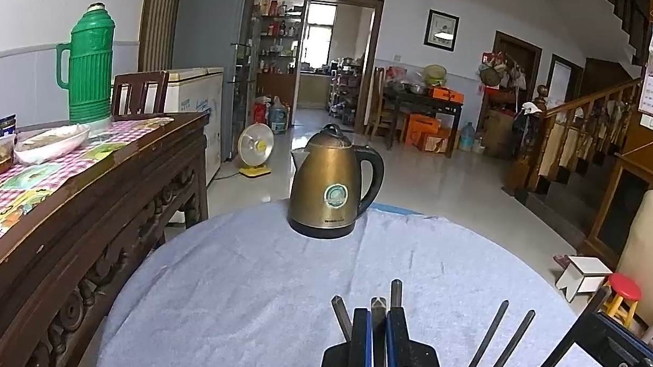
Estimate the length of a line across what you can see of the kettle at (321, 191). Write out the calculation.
Physical span ≈ 22.5 cm
Edge pixels: (296, 231), (352, 145)
Span in the image = √((352 − 296)² + (231 − 145)²) = 103 px
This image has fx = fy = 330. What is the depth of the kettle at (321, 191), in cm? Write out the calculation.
Distance = focal length × physical span ÷ span in the image = 330 × 22.5 ÷ 103 = 72.1 cm
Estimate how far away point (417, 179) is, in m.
3.171
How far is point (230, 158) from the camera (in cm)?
285.2
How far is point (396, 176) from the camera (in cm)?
314.2
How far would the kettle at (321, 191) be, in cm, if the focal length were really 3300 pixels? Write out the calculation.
Distance = focal length × physical span ÷ span in the image = 3300 × 22.5 ÷ 103 = 720.9 cm
